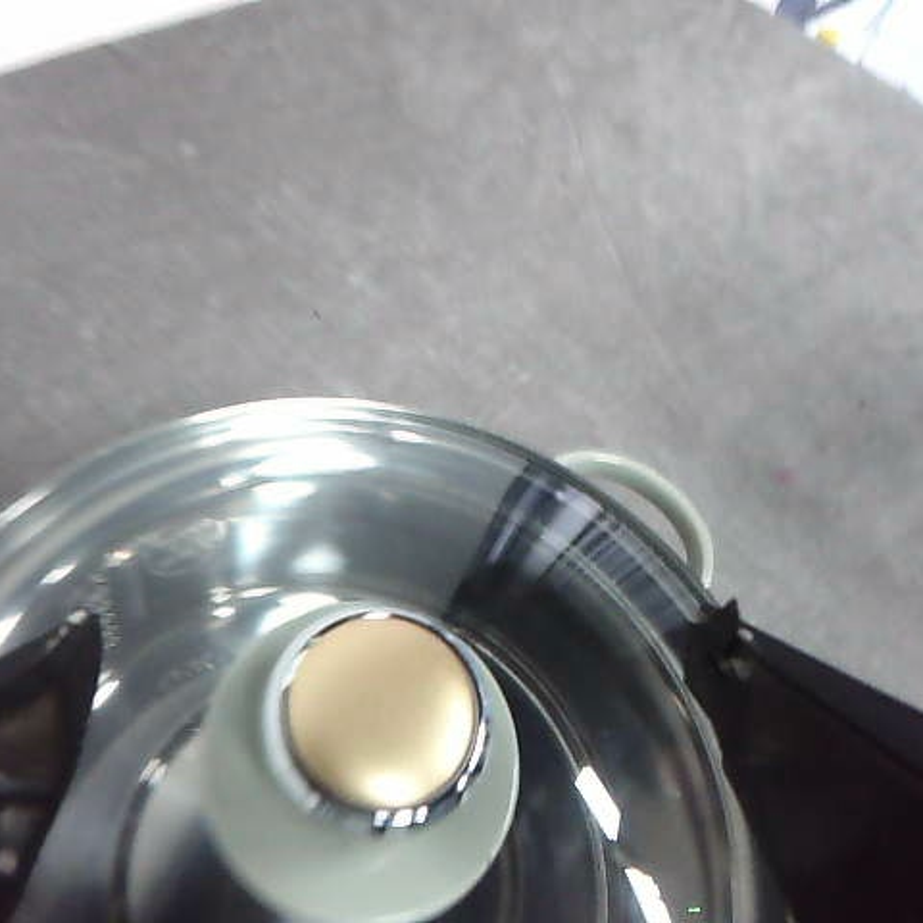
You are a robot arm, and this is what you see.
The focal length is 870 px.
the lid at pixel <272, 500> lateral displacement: 4.4 cm left
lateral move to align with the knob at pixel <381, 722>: 0.4 cm left
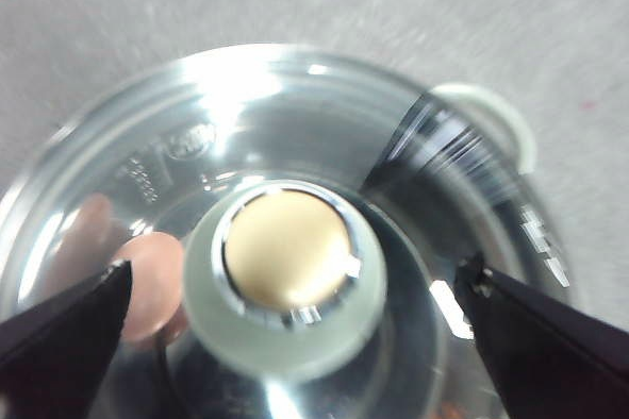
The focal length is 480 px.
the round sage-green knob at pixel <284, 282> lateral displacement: 0.4 cm left
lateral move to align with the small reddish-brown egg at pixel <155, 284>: 7.6 cm left
